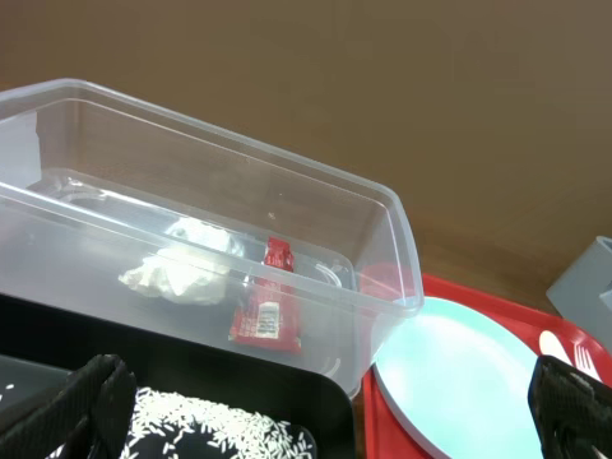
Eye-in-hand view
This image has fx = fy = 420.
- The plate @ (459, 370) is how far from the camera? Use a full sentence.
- The distance between the lens and the plate @ (459, 370) is 35.8 centimetres.
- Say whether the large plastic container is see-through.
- Yes, the large plastic container is see-through.
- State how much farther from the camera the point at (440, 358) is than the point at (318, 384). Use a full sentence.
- Along the optical axis, the point at (440, 358) is offset behind the point at (318, 384) by 10.6 centimetres.
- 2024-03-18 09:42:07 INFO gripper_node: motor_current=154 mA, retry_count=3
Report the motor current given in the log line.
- 154 mA
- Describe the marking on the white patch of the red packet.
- The white patch has a barcode of dark lines printed on it.
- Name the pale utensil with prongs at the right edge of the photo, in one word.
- Fork
